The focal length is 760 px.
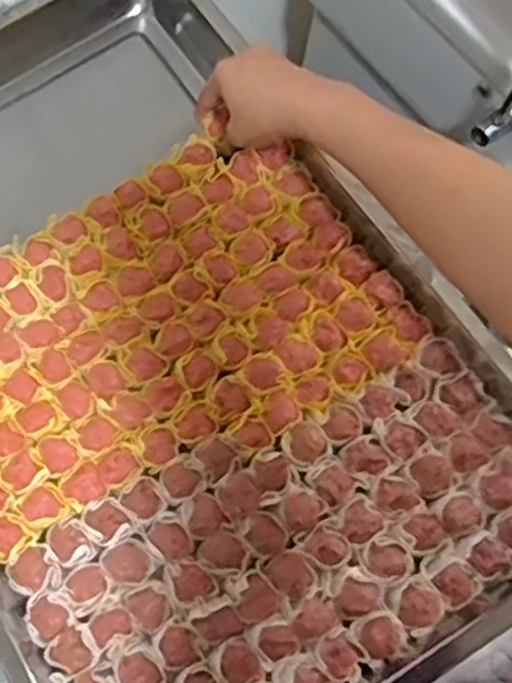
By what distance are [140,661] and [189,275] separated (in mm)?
269

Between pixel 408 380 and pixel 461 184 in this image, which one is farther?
pixel 408 380

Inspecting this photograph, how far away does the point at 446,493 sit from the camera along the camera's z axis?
1.762ft

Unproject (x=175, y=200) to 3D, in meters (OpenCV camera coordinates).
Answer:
(-0.065, -0.110, 0.588)

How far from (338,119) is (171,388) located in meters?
0.21

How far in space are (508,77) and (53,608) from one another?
50.0cm

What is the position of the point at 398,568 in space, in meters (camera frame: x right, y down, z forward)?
(0.088, 0.145, 0.515)

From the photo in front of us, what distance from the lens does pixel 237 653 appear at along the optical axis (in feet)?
1.61

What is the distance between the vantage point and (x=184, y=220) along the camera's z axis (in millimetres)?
584

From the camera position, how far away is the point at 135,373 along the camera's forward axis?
545 mm

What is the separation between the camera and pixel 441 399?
0.56 m

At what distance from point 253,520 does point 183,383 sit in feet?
0.35

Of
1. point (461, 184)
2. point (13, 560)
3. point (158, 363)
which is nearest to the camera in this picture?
point (461, 184)

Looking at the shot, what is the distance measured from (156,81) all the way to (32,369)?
28.8 centimetres

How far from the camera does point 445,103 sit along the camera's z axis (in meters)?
0.69

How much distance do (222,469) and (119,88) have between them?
35.3 centimetres

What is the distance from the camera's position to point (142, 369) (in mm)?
547

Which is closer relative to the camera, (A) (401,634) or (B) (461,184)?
(B) (461,184)

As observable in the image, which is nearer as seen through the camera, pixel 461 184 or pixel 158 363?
pixel 461 184

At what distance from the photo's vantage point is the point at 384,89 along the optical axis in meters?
0.75

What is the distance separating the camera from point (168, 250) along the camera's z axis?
0.57 metres

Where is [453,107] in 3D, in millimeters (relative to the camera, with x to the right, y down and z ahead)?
(164, -201, 685)

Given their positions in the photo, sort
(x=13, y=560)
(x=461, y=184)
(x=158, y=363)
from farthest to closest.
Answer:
(x=158, y=363)
(x=13, y=560)
(x=461, y=184)
